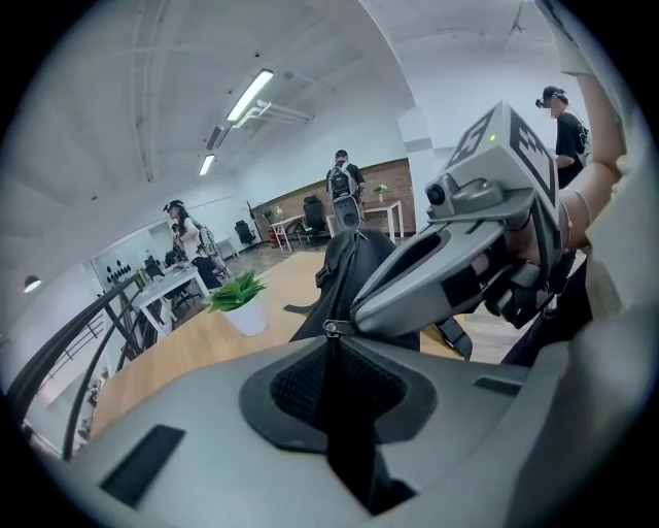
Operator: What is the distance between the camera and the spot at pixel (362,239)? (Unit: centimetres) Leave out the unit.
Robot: 24.9
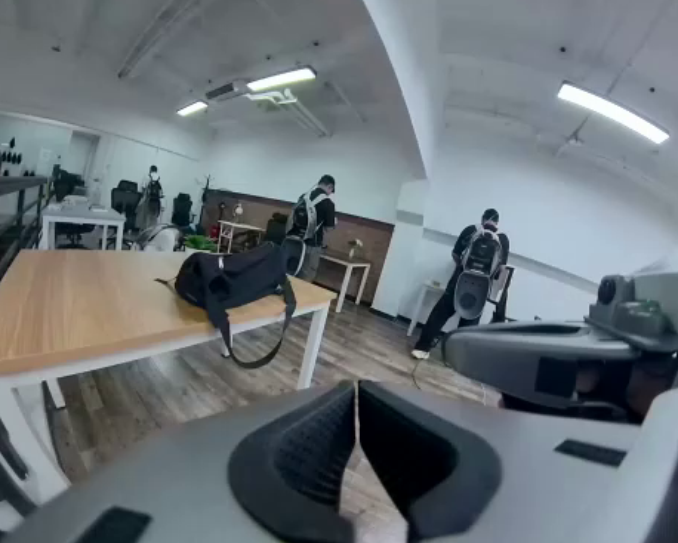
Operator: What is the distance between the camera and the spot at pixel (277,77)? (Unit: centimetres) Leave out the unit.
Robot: 233.7
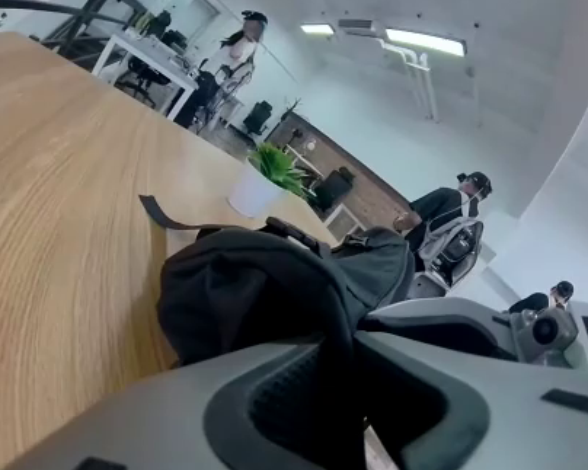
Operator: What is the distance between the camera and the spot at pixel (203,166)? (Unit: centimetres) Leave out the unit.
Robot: 51.3
